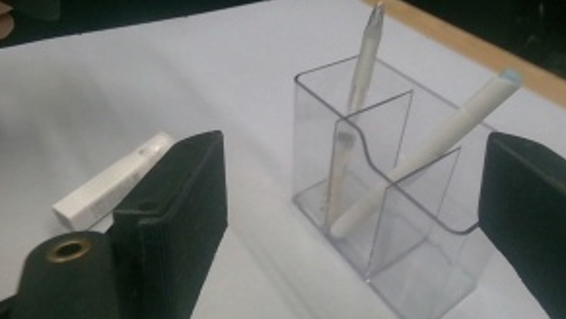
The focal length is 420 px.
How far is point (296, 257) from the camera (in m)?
0.269
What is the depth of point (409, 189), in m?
0.224
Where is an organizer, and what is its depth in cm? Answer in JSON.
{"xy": [411, 244], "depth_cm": 20.5}
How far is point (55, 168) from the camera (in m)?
0.318
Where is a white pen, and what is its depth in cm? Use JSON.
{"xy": [500, 88], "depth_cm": 20.5}
